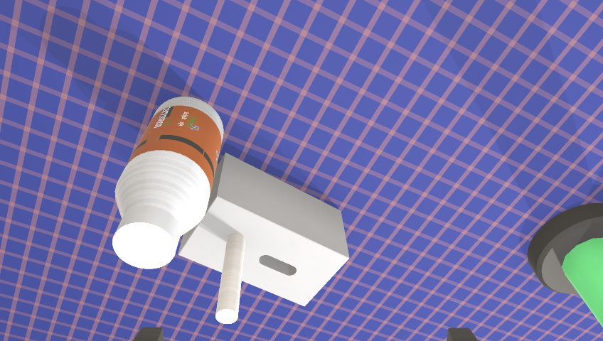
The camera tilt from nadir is 33 deg.
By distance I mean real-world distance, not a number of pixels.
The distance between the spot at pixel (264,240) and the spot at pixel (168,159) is 0.10 m.
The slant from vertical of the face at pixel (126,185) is 26 deg.
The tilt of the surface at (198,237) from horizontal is 0 deg.
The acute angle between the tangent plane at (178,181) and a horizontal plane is 64 deg.
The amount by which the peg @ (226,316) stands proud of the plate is 0.07 m.
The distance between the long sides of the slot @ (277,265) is 0.01 m.
